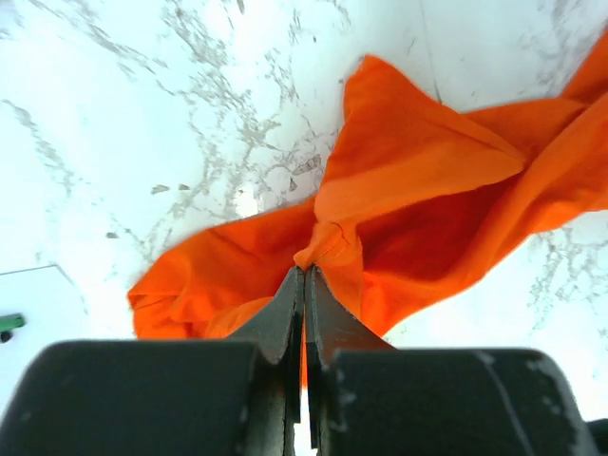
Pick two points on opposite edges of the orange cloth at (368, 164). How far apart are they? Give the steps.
Physical size ≈ 20.9 cm
Edges: (359, 68), (384, 332)
Size in pixels = √((384 − 359)² + (332 − 68)²) = 265 px
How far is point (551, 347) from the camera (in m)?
0.34
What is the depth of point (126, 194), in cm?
31.7
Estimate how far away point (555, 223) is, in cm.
26.7
